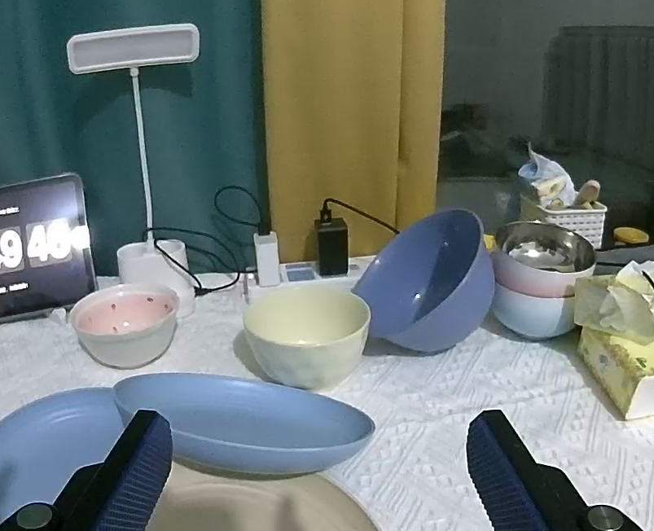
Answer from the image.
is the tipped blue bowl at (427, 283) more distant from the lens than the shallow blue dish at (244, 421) yep
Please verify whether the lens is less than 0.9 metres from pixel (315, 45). yep
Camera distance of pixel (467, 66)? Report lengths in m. 0.842 metres
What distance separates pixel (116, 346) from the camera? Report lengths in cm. 44.9 centimetres
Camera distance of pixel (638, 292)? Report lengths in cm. 38.5 centimetres
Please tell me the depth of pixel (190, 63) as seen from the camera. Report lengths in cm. 58.0 centimetres
